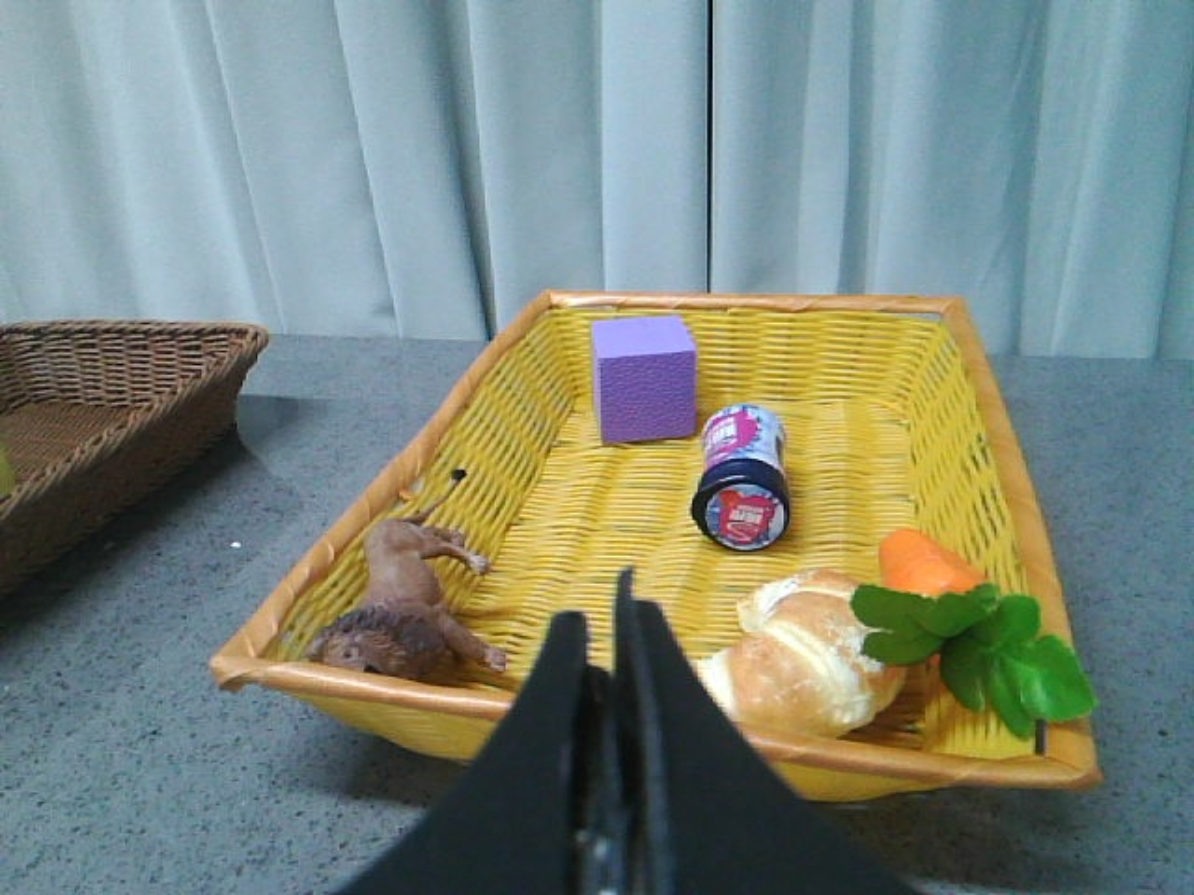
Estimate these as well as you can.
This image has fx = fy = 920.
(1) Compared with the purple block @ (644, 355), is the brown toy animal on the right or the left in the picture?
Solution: left
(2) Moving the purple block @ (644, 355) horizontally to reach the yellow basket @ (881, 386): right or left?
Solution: right
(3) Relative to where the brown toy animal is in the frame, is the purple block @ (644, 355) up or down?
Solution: up
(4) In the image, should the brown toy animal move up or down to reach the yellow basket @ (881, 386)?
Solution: up
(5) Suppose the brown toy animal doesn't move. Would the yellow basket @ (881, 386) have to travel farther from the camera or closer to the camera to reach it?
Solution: closer
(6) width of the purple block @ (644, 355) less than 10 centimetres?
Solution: yes
